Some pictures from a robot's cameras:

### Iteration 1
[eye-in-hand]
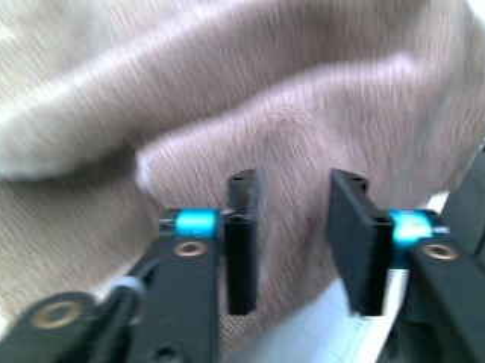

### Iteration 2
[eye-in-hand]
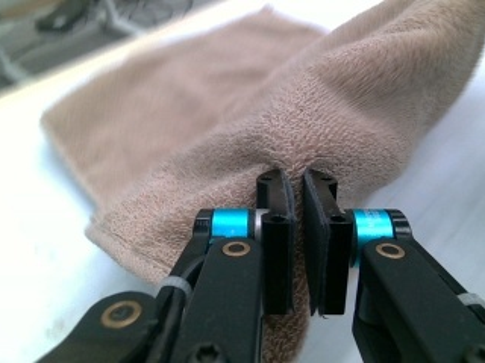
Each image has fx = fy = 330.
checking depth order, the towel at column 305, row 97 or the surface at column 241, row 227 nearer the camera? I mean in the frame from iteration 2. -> surface at column 241, row 227
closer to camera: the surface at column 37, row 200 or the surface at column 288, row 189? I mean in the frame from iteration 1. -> surface at column 288, row 189
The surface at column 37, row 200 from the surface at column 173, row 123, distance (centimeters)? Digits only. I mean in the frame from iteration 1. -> 6.8
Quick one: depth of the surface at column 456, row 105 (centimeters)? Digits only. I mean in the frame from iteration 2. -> 31.5
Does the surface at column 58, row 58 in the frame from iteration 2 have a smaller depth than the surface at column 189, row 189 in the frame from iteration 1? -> no
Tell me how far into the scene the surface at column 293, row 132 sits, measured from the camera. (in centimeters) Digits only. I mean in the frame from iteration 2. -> 12.0
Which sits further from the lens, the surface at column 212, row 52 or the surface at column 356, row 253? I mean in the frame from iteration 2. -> surface at column 212, row 52
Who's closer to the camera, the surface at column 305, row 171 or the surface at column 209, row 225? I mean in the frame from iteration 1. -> surface at column 209, row 225
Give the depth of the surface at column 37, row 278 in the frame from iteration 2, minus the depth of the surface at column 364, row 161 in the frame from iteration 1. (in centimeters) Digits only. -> 10.3
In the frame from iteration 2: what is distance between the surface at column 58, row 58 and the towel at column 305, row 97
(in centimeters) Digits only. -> 188.6
